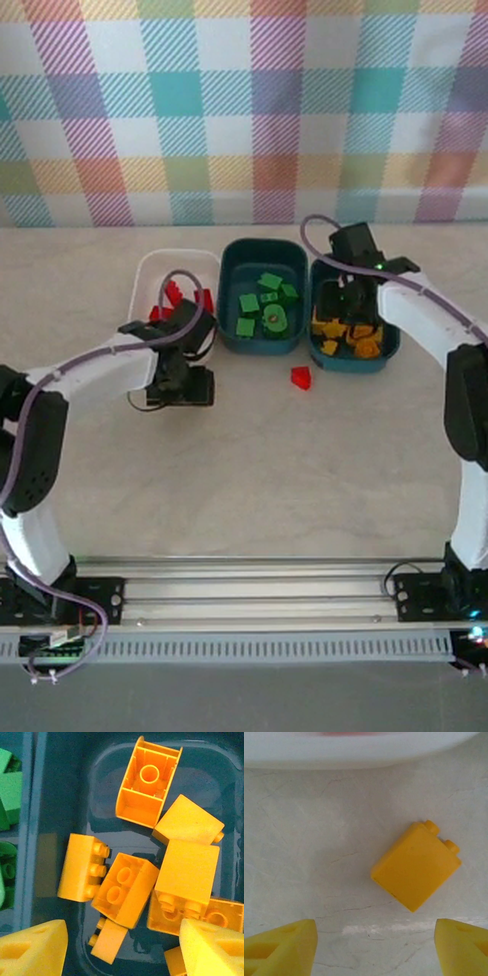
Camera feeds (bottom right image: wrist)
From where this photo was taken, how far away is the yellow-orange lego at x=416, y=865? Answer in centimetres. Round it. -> 10
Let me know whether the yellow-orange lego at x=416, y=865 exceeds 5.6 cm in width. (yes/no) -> No
